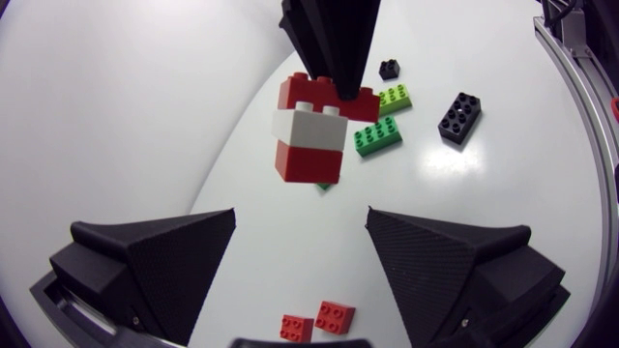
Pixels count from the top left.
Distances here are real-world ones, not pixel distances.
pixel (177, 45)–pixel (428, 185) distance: 81.1 cm.
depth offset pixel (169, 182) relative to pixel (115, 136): 12.2 cm.
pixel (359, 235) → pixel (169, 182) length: 59.4 cm.
